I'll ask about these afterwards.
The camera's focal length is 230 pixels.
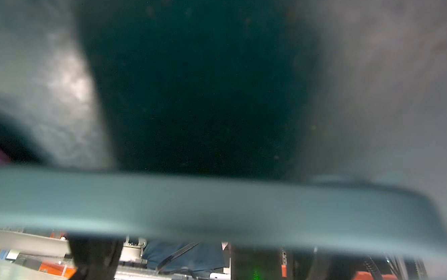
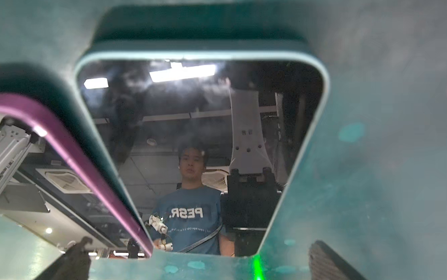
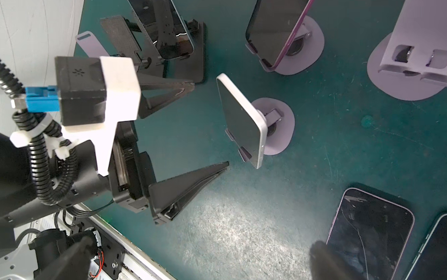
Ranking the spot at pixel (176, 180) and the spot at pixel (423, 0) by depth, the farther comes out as the spot at pixel (423, 0).
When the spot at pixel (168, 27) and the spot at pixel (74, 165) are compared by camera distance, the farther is the spot at pixel (168, 27).
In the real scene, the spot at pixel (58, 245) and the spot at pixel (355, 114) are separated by 56 centimetres, point to point.
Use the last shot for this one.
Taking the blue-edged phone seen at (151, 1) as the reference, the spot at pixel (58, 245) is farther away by 12 centimetres.
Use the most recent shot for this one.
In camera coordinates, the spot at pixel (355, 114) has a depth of 32 centimetres.
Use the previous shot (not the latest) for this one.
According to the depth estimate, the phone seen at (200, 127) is 7 centimetres from the camera.
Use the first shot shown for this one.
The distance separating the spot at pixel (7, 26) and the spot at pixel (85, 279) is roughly 7 centimetres.
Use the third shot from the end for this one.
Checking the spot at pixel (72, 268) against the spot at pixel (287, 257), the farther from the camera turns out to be the spot at pixel (72, 268).
